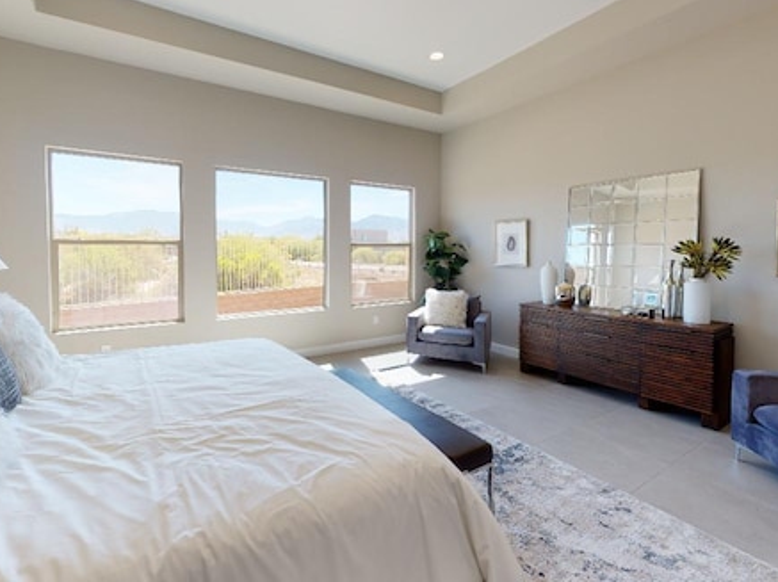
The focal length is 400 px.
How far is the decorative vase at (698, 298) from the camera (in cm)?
307.8
